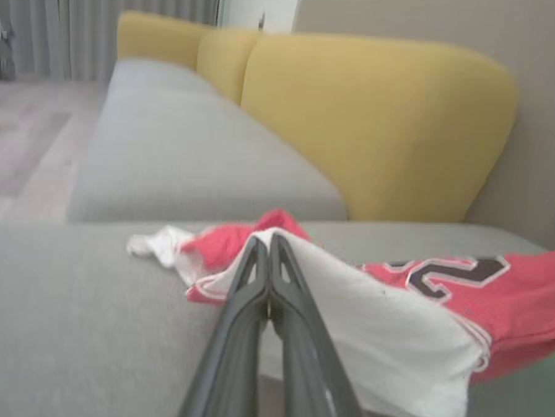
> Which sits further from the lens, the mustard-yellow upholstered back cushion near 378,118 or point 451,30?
point 451,30
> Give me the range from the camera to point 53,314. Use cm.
22.2 cm
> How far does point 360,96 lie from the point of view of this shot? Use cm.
74.5 cm
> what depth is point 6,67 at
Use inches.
91.9 in
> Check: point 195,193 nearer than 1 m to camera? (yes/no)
yes
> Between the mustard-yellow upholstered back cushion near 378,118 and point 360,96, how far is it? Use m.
0.094 m
